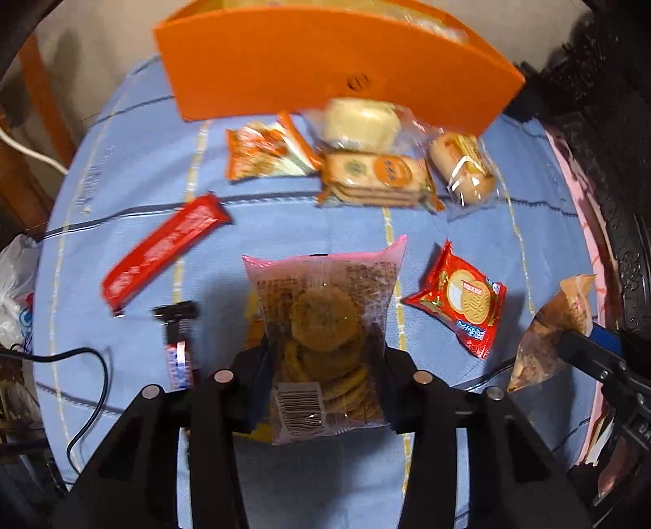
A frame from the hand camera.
closer to camera: the red bar at (163, 252) or the biscuit pack at (374, 175)?
The red bar.

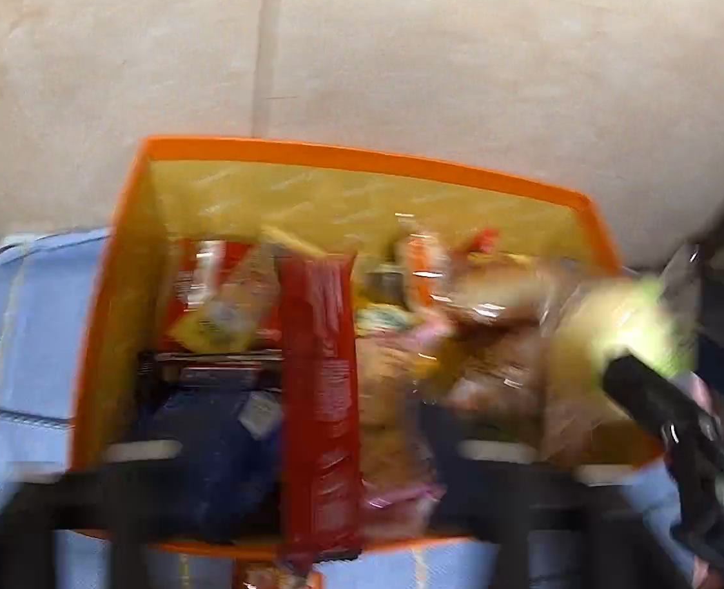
closer to camera: the blue cloth at (19, 368) or the red bar at (320, 402)?
The red bar.

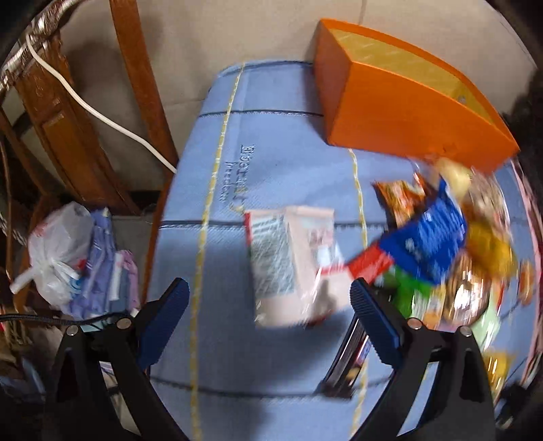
closer to camera: the orange box at (407, 102) or the surface at (192, 85)?
The orange box at (407, 102).

